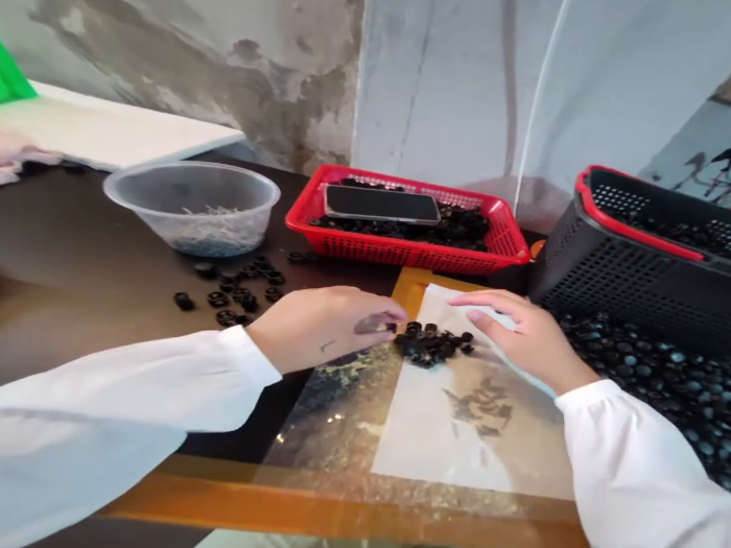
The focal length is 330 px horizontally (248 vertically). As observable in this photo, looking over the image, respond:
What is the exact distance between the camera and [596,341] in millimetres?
335

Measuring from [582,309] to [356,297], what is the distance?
1.004 feet

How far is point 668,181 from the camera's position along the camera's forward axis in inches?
21.66

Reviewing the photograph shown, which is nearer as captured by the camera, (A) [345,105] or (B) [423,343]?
(B) [423,343]

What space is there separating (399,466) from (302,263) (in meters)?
0.322

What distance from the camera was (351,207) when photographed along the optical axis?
921 mm

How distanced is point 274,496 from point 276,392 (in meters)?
0.099

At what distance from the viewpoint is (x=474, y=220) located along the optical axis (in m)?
0.551

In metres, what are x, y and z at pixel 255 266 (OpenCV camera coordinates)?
(-0.122, -0.009, 0.433)

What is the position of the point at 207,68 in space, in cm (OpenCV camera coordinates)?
(-24.4, -44.4, 67.9)

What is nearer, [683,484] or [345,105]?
[683,484]

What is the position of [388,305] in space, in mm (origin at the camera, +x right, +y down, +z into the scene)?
(22, 38, 296)

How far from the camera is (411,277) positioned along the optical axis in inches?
17.70

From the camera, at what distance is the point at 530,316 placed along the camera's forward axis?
0.260 meters

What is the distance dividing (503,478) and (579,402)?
10.7cm

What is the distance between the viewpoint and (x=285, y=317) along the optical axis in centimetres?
25.3

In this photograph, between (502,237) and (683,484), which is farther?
(502,237)

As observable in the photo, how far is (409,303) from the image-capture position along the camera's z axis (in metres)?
0.411

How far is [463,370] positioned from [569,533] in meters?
0.186

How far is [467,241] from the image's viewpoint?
0.523 meters

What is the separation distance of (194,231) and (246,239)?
2.04 inches

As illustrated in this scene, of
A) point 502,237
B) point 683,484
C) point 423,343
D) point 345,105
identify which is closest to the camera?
point 683,484

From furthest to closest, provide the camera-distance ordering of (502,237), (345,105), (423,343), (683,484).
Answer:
(345,105) > (502,237) > (423,343) > (683,484)
